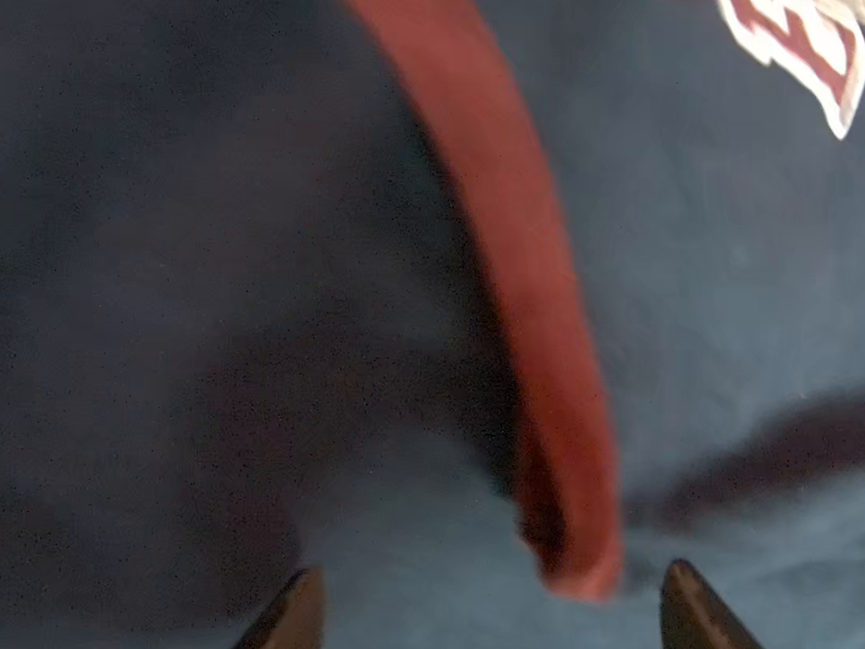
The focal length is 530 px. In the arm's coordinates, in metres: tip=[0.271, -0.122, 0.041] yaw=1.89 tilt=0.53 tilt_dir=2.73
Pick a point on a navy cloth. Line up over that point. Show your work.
Navy cloth: at (121, 363)
Going straight down, the gripper lands at: (440, 513)
Gap right in the image ≈ -0.060 m
Gap up in the image ≈ 0.038 m
Image right, in the arm's axes = (cos(yaw), sin(yaw)) = (cos(1.89), sin(1.89)) = (-0.314, 0.949)
Image up, in the arm's axes = (-sin(yaw), cos(yaw)) = (-0.949, -0.314)
Move = gap right · image right + gap up · image up = -0.060 · (-0.314, 0.949) + 0.038 · (-0.949, -0.314) = (-0.017, -0.069) m
Goal = tip + move = (0.271, -0.122) + (-0.017, -0.069) = (0.254, -0.191) m
Distance to move = √((-0.017)² + (-0.069)²) = 0.071 m
Already lined up (within 0.02 m)? 0.071 ≥ 0.02, so no
